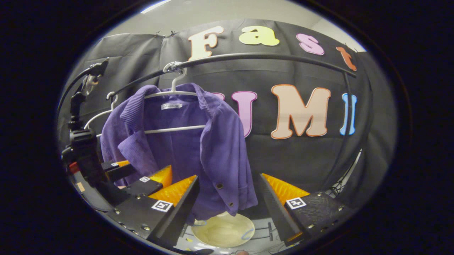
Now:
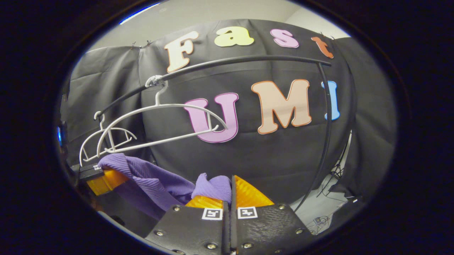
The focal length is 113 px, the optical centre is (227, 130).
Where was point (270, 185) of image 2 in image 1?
hidden
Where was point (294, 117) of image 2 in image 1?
[310, 126]
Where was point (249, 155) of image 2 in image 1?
[257, 159]
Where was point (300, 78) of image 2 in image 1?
[322, 87]
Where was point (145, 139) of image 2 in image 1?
[154, 126]
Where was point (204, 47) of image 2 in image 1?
[228, 43]
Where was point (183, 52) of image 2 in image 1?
[207, 45]
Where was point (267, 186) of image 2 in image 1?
hidden
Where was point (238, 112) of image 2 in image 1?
[254, 112]
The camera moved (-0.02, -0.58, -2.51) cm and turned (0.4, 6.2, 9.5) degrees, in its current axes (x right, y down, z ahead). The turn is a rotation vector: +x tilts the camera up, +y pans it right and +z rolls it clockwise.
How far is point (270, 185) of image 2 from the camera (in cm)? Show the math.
Match in image 1: hidden, so can't triangulate
Estimated depth: about 69.7 cm
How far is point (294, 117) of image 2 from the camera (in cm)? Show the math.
Match in image 1: (310, 126)
Lens distortion: too large to triangulate
Estimated depth: about 55.0 cm
